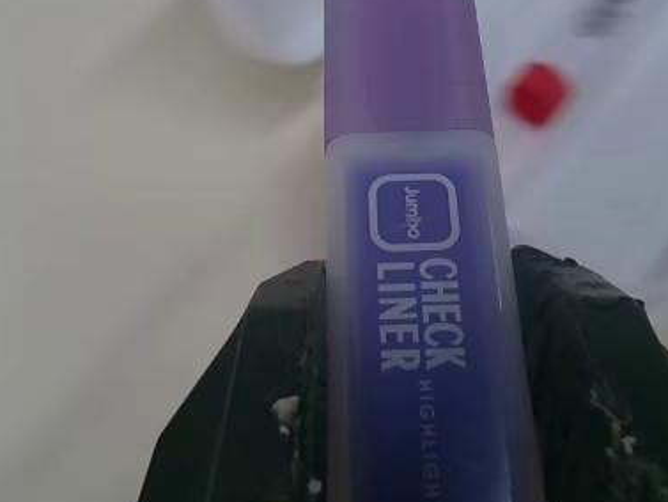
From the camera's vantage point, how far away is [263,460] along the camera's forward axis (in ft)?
0.201

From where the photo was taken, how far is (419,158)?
9.1 cm

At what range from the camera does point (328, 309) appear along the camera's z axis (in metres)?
0.086

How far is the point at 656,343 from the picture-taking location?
6.9 cm

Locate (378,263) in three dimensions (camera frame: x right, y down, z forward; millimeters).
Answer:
(5, 1, 84)

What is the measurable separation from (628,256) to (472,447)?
0.095 meters

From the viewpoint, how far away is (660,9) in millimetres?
184

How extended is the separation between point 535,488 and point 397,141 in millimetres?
45

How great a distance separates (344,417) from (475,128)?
42 mm

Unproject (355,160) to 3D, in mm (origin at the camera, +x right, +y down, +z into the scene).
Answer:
(3, -12, 92)

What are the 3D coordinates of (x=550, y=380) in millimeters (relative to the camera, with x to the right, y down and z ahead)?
(24, 14, 77)

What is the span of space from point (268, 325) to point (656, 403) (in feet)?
0.132

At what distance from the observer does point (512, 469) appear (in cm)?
7.4

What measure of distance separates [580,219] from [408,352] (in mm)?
94

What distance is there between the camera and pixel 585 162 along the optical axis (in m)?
0.164

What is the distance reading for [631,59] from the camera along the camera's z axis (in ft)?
0.580

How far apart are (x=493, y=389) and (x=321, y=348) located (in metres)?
0.019

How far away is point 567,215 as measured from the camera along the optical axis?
0.517 feet
